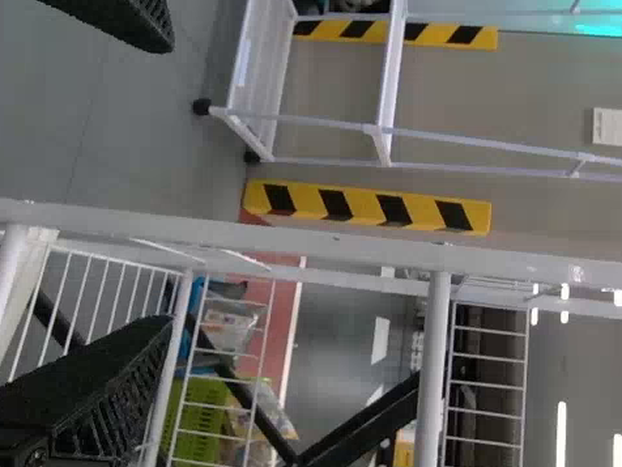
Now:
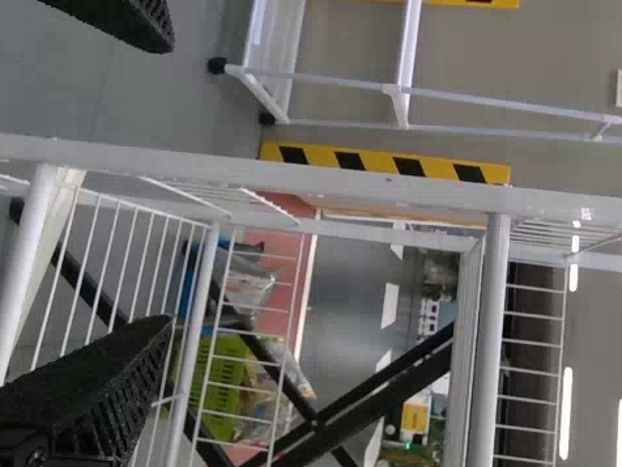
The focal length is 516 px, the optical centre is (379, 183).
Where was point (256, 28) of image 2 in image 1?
[241, 70]
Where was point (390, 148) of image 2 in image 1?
[372, 185]
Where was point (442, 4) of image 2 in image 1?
[423, 45]
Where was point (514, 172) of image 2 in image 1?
[494, 209]
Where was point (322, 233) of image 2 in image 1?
[292, 280]
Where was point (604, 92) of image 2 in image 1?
[580, 129]
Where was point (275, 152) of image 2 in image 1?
[259, 189]
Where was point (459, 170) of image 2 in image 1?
[441, 207]
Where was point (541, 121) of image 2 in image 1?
[520, 158]
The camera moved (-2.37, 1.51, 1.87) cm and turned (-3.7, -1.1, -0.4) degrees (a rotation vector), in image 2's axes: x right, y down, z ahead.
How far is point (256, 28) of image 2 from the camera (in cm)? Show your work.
Match in image 1: (241, 70)
Lens distortion: small
With the camera's turn undone = (241, 70) rotated by (3.7, 1.1, 0.4) degrees = (250, 34)
Shift in x = 250 - 256 = -6 px, too small to triangulate
Estimated depth ≈ 147.3 cm
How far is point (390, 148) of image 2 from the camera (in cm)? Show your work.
Match in image 1: (372, 185)
Lens distortion: small
With the camera's turn undone = (372, 185) rotated by (3.7, 1.1, 0.4) degrees = (382, 152)
Shift in x = 382 - 390 = -8 px, too small to triangulate
Estimated depth ≈ 161.9 cm
